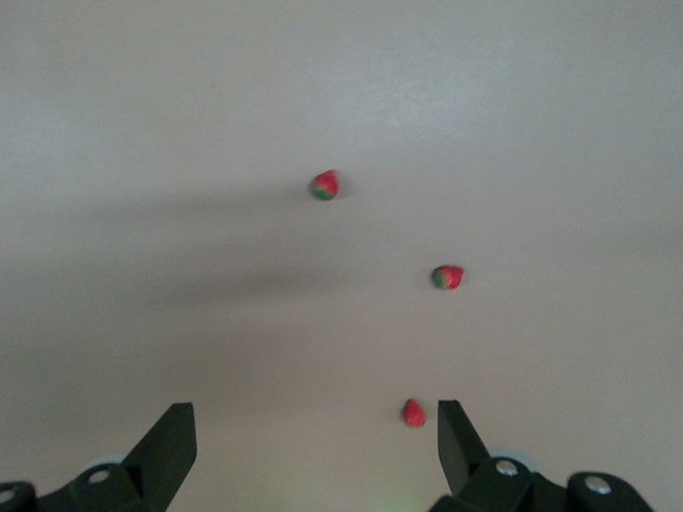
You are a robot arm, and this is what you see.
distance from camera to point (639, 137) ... 49.3 cm
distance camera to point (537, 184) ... 51.0 cm
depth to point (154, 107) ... 47.6 cm
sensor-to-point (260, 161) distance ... 49.7 cm
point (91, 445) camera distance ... 60.2 cm
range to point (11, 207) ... 50.4 cm
